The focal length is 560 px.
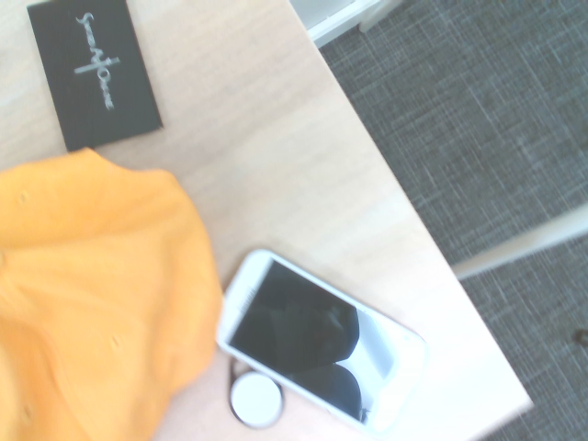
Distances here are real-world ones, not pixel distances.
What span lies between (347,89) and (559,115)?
409 millimetres

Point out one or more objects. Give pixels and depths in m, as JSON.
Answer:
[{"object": "small white disc", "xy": [255, 401], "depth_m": 0.349}, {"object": "black card", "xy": [91, 74], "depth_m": 0.350}, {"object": "cap", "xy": [91, 303], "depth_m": 0.268}, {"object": "white phone", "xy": [322, 339], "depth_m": 0.349}]

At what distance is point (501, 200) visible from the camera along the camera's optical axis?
42.36 inches

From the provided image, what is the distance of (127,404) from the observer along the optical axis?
27.7 cm

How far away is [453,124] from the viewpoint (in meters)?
1.078

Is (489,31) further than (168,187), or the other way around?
(489,31)

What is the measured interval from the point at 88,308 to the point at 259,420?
139mm

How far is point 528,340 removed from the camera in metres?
1.068

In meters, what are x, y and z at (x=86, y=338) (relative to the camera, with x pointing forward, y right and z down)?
(0.269, -0.100, 0.059)

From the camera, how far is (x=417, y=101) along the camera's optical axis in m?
1.078

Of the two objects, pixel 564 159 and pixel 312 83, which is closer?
pixel 312 83

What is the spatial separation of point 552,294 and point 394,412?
0.840m

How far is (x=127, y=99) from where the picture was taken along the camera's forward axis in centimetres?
35.0

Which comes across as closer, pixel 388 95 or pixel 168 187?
pixel 168 187

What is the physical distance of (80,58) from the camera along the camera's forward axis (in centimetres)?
35.1

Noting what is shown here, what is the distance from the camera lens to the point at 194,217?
31.2cm

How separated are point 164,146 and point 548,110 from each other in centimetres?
93.6

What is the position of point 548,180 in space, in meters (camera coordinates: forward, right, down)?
(1.079, 0.487, -0.067)
